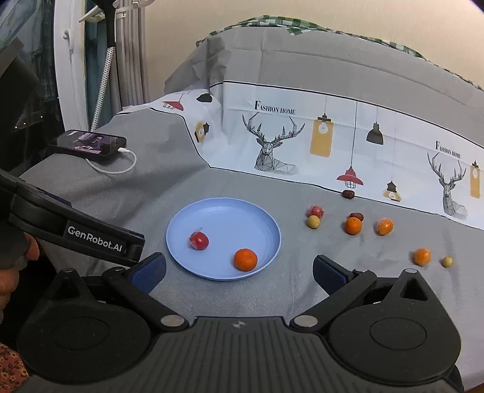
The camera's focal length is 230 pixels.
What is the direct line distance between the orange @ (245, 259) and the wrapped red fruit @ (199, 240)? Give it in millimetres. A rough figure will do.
84 millimetres
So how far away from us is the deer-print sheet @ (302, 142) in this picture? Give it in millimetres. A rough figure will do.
630 millimetres
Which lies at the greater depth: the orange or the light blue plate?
The light blue plate
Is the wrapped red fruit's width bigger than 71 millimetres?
No
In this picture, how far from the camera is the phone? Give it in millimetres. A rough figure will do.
330 millimetres
